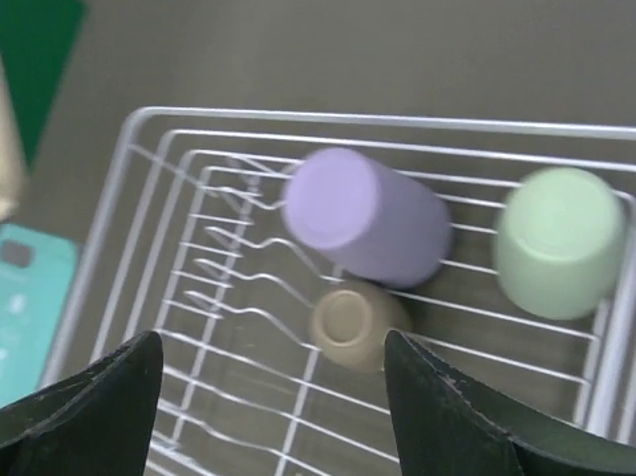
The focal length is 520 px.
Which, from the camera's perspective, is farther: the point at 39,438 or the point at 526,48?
the point at 526,48

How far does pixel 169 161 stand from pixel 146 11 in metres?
0.237

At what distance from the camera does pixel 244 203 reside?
51.5 centimetres

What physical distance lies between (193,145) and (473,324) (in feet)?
1.152

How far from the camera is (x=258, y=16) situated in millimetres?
583

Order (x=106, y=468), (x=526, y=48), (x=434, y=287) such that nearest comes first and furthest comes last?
(x=106, y=468) → (x=434, y=287) → (x=526, y=48)

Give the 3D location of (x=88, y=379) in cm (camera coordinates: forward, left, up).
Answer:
(9.8, 4.5, -2.8)

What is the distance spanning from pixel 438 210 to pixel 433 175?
6.0 cm

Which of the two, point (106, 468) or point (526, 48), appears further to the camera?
point (526, 48)

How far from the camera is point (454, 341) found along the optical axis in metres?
0.394

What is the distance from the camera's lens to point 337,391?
0.422 meters

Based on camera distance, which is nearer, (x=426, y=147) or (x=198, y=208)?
(x=426, y=147)

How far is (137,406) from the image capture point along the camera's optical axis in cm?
11.6

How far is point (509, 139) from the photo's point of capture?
0.422 m

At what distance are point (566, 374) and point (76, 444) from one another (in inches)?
13.80

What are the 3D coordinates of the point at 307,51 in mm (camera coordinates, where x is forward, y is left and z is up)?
(537, 12, 188)

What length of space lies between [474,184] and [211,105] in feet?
1.001

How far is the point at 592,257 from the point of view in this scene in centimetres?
26.5

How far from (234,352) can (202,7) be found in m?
0.417

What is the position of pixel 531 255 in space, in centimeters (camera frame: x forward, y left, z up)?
(27.5, -11.0, -0.9)

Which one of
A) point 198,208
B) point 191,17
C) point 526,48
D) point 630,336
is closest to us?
point 630,336

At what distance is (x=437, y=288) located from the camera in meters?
0.408

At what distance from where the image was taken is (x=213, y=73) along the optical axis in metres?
0.589
